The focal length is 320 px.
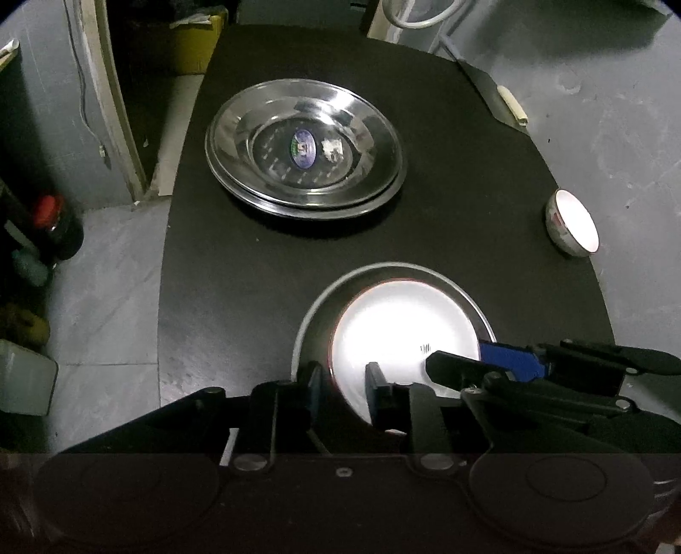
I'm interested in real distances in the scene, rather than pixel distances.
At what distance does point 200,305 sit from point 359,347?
0.108 meters

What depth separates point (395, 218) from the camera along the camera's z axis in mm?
257

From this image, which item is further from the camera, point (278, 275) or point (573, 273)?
point (573, 273)

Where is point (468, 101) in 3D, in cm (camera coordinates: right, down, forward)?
(18.2, -28.3, 38.0)

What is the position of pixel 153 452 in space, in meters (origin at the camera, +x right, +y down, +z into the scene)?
(-0.044, 0.036, 0.056)

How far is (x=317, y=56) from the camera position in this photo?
327 millimetres

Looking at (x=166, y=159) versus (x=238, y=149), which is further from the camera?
(x=166, y=159)

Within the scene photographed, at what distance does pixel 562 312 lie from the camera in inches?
10.93

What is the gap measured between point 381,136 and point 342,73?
0.153m

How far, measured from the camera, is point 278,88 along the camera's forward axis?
24.1cm

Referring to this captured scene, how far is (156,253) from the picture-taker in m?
0.905

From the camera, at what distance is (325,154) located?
0.832ft

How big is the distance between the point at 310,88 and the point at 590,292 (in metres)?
0.390

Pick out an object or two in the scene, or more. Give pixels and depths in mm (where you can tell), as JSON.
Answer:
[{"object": "steel plate", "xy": [311, 315]}, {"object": "black table", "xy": [468, 179], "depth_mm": 305}]

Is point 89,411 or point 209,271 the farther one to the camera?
point 89,411

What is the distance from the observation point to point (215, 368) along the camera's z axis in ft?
0.595

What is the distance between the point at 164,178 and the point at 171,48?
2.530ft

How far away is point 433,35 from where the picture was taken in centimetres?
54.9
